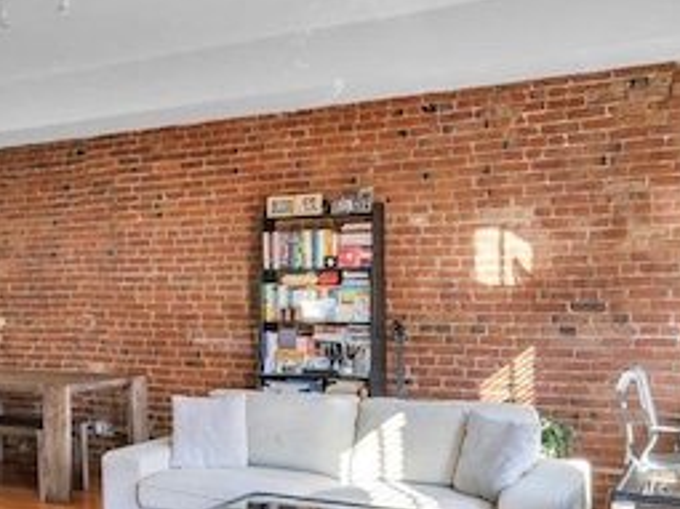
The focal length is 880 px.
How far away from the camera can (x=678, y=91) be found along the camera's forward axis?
515 centimetres

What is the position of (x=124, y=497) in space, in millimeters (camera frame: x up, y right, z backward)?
(-1221, -1089, -4239)

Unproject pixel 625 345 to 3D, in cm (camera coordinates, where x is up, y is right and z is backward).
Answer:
(-53, 161, -519)

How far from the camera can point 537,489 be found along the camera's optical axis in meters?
3.59

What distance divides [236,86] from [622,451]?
3.21 meters

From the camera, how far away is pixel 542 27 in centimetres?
490

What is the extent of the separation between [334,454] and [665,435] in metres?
2.00

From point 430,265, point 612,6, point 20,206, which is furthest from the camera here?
point 20,206

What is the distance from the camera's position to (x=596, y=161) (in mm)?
5287

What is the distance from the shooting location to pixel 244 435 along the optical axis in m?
4.47

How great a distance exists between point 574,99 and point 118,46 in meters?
2.81

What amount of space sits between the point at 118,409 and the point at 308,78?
114 inches

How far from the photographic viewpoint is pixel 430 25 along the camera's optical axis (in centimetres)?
515

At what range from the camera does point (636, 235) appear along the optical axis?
5213 mm

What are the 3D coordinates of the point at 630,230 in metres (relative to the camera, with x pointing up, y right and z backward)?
(0.12, 1.63, -5.22)

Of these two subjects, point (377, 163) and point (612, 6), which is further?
point (377, 163)

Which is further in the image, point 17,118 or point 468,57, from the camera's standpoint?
point 17,118

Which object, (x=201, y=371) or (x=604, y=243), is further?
(x=201, y=371)

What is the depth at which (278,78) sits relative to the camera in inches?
217

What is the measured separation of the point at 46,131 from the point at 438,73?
9.83 feet

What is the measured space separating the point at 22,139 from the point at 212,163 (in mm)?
1542

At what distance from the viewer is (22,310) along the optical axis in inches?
275

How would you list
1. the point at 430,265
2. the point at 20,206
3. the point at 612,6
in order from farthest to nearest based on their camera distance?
1. the point at 20,206
2. the point at 430,265
3. the point at 612,6
